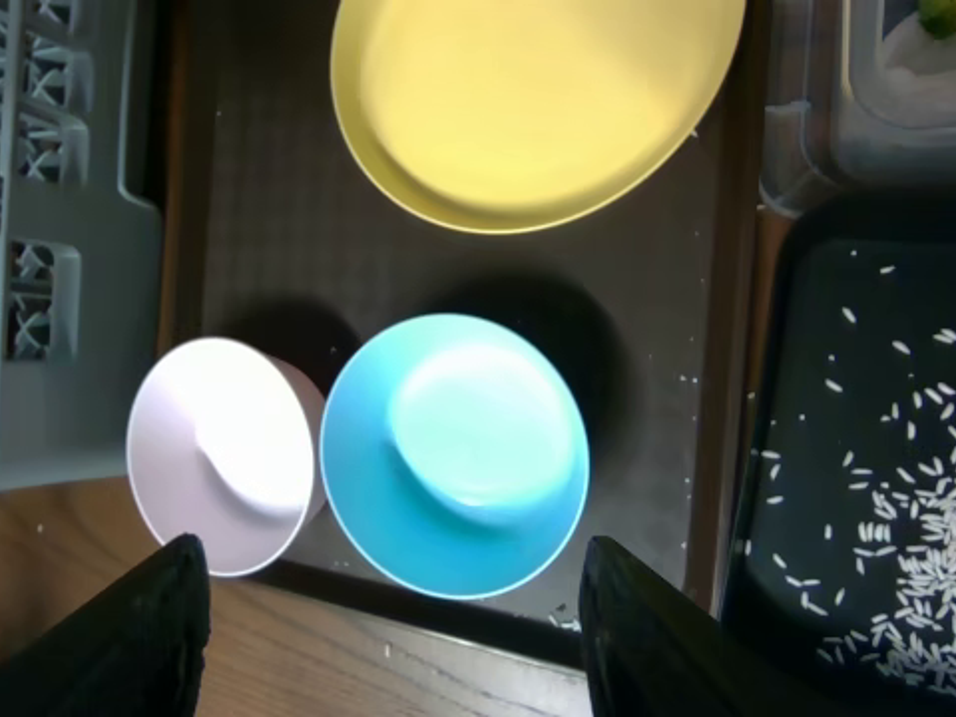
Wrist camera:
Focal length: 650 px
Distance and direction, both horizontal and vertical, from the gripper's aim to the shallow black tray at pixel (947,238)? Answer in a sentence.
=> The alignment correction needed for the shallow black tray at pixel (947,238) in the gripper's own frame is 0.205 m to the right and 0.013 m up.
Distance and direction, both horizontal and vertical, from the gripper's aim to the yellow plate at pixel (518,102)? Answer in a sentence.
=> The alignment correction needed for the yellow plate in the gripper's own frame is 0.061 m to the right and 0.053 m up.
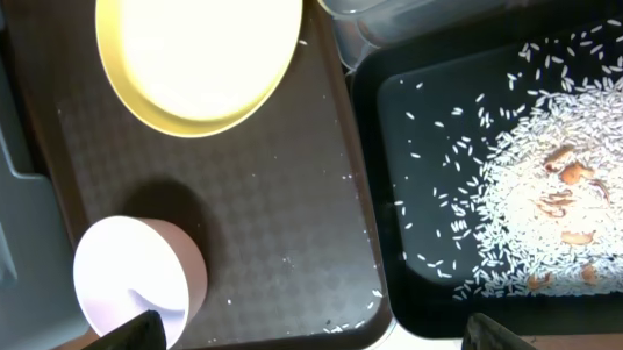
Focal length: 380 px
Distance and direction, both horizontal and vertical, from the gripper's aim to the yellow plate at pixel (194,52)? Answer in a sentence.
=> The alignment correction needed for the yellow plate in the gripper's own frame is 0.096 m to the left and 0.058 m up.
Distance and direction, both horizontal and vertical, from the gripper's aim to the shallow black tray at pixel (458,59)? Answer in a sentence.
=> The alignment correction needed for the shallow black tray at pixel (458,59) in the gripper's own frame is 0.098 m to the right and 0.057 m up.
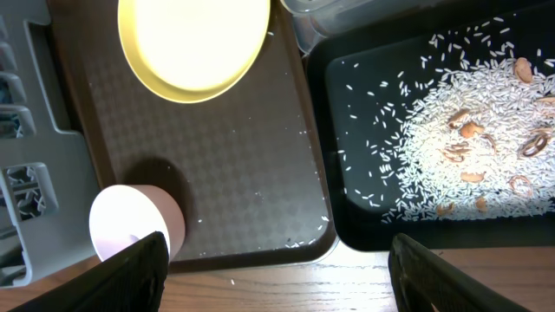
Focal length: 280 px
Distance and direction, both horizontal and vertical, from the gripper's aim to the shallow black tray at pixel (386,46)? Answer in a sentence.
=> The alignment correction needed for the shallow black tray at pixel (386,46) in the gripper's own frame is 0.099 m to the right and 0.055 m up.
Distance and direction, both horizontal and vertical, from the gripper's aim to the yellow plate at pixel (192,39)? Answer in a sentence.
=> The alignment correction needed for the yellow plate in the gripper's own frame is 0.094 m to the left and 0.058 m up.
